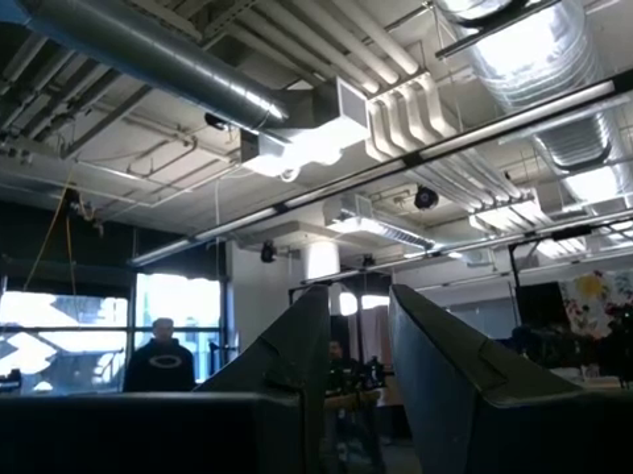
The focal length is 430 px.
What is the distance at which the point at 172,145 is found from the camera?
3157 mm

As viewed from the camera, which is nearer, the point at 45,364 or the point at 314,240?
the point at 45,364

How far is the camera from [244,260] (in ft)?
15.747

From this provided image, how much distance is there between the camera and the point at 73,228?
410.1cm

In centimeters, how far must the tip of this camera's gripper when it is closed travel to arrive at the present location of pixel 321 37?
218.0

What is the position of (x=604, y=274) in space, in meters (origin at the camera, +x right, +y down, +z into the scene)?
(2.226, 0.291, 3.213)

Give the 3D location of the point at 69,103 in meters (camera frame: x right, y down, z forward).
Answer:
(-1.480, -0.802, 2.581)

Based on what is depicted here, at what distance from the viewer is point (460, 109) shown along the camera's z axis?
2692 millimetres

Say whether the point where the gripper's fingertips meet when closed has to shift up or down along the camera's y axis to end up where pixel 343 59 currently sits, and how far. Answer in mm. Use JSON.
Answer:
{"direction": "up", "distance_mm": 937}

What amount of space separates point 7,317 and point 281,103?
3136mm

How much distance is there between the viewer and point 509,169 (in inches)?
131.71

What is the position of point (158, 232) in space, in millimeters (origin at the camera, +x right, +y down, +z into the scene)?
(-1659, -49, 4553)

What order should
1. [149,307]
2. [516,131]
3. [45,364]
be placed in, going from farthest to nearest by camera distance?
[149,307]
[45,364]
[516,131]

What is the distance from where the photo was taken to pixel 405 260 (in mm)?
4577

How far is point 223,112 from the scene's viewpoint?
2062 mm

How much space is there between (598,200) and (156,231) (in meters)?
4.064

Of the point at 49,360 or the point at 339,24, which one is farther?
the point at 49,360

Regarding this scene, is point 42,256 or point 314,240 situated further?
point 314,240

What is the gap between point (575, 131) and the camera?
94.21 inches

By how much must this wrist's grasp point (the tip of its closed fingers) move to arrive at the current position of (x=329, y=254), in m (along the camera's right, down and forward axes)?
(0.134, 0.186, 4.813)

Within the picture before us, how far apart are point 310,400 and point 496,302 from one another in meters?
4.662

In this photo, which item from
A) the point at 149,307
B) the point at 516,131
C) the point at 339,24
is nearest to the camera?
the point at 339,24

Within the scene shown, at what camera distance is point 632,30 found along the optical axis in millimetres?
2106

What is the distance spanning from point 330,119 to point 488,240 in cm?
247.0

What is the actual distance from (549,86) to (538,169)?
1390 millimetres

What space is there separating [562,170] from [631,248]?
126.2cm

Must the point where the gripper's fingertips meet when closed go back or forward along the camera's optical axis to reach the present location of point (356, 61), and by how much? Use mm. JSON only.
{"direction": "forward", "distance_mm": 2134}
